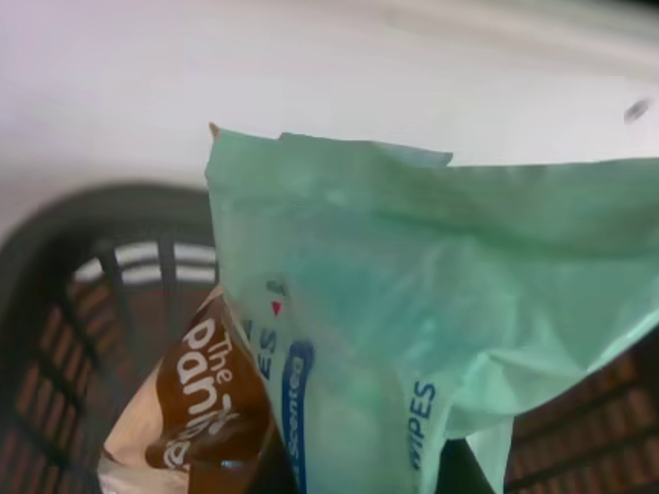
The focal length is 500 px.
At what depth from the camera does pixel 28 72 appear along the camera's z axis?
0.38 meters

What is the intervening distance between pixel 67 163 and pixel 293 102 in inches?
8.04

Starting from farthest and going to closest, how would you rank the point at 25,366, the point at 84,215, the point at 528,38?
the point at 528,38, the point at 84,215, the point at 25,366

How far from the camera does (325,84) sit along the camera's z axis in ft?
1.27

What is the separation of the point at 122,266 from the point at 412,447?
311 millimetres

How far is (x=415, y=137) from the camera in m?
0.43

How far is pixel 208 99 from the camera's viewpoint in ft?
1.31

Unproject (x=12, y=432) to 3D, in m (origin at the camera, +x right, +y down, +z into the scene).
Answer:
(-0.158, 0.093, 0.263)

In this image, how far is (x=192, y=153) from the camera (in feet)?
1.45

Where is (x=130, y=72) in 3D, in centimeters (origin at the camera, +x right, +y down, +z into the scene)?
(-14.4, -12.7, 37.9)

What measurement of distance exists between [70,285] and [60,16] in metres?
0.18

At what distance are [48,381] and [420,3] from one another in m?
0.34

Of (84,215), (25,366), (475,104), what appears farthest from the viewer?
(475,104)

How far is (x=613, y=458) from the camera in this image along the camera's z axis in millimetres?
349

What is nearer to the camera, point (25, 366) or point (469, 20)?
point (25, 366)

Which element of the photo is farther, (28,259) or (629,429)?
(629,429)

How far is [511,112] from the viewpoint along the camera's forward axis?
0.41m

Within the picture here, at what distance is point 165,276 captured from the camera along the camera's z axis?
0.36 m

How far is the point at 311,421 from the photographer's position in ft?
0.22

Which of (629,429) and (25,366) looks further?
(629,429)

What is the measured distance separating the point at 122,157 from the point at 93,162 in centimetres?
2.6

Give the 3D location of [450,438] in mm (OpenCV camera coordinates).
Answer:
(18, 29, 72)

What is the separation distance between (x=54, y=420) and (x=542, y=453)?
0.38 m
